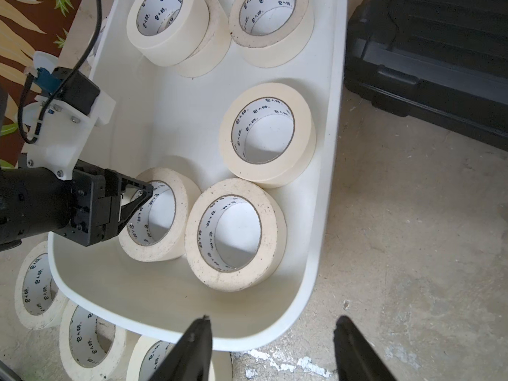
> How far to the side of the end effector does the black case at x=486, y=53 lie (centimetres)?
Right 17.2 centimetres.
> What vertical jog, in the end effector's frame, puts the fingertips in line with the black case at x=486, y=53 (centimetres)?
Up 9.2 centimetres.
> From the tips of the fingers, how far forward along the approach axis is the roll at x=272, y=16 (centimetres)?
37.5 centimetres.
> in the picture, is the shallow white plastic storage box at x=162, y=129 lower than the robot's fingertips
No.
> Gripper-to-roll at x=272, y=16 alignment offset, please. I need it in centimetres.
Right 0.1 centimetres, up 14.0 centimetres.
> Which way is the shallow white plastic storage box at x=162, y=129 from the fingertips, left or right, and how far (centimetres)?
Left 17.2 centimetres.
